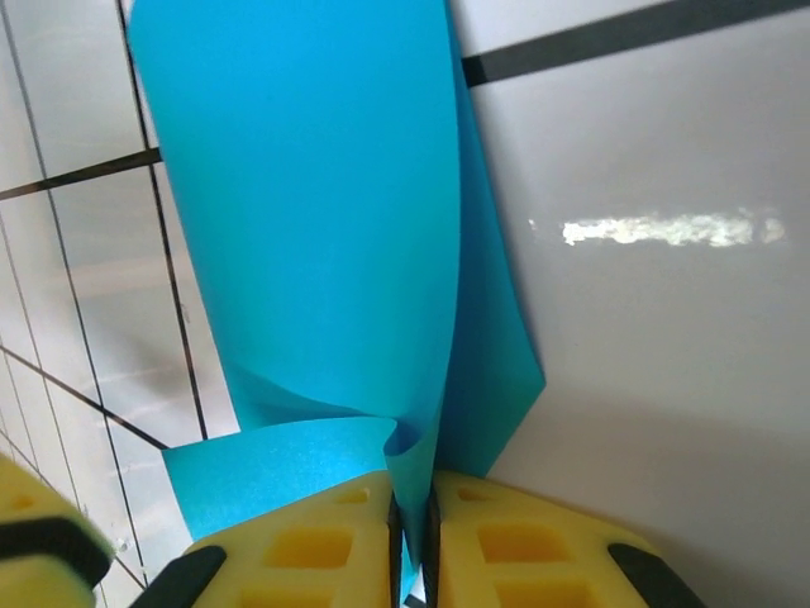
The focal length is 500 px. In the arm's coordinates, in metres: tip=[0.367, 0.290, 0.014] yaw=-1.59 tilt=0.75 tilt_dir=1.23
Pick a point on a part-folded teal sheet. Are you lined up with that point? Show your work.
Part-folded teal sheet: pixel (322, 151)
Spot straight below the gripper: (426, 486)
Offset right in the picture ≈ -0.018 m
Offset up in the picture ≈ 0.063 m
Picture right, in the arm's axes = (cos(yaw), sin(yaw)) = (cos(-1.59), sin(-1.59)) = (-0.019, -1.000)
Picture up, in the arm's axes = (-sin(yaw), cos(yaw)) = (1.000, -0.019)
Move = offset right · picture right + offset up · picture up = -0.018 · (-0.019, -1.000) + 0.063 · (1.000, -0.019) = (0.063, 0.017) m
New position = tip + move = (0.367, 0.290) + (0.063, 0.017) = (0.430, 0.307) m
Distance to move = √(0.063² + 0.017²) = 0.065 m
Lined up (within 0.02 m)? 0.065 ≥ 0.02, so no
